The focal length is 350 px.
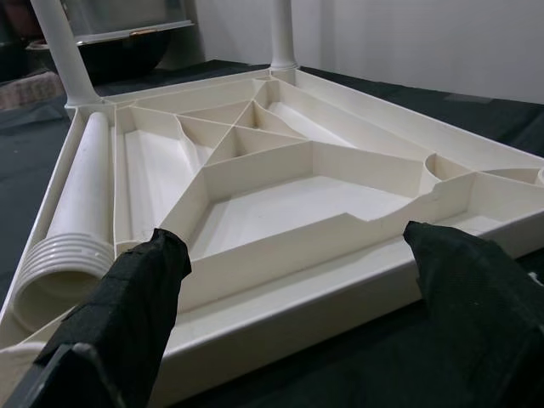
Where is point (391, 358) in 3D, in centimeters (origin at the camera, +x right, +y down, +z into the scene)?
(5.2, 7.0, 15.6)

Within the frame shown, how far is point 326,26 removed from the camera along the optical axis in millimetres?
646

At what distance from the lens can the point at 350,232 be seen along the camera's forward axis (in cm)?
19.6

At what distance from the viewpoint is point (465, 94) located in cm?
51.7

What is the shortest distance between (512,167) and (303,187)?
150mm

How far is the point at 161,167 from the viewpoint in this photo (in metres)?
0.348

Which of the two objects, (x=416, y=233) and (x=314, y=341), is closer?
(x=416, y=233)

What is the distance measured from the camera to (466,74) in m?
0.506

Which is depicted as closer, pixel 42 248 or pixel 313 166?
pixel 42 248

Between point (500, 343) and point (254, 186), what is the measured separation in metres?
0.242

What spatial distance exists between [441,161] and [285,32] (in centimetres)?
41.7

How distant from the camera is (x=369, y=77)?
0.625 meters

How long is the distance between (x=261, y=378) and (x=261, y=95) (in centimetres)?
41.1

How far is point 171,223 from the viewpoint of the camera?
0.721ft

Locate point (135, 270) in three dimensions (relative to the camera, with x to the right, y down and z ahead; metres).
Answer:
(-0.030, 0.014, 0.074)

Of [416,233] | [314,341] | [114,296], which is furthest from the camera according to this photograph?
[314,341]

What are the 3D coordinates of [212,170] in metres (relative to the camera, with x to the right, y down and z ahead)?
(-0.051, -0.027, 0.279)

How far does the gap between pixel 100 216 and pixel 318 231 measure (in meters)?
0.151

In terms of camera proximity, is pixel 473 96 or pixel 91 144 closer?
pixel 91 144

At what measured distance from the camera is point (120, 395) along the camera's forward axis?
2.47 inches

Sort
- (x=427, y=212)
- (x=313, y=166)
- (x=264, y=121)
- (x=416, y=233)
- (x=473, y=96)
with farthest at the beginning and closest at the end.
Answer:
(x=473, y=96), (x=264, y=121), (x=313, y=166), (x=427, y=212), (x=416, y=233)

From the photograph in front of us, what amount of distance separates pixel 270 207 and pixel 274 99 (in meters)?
0.298

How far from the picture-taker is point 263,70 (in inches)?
23.24
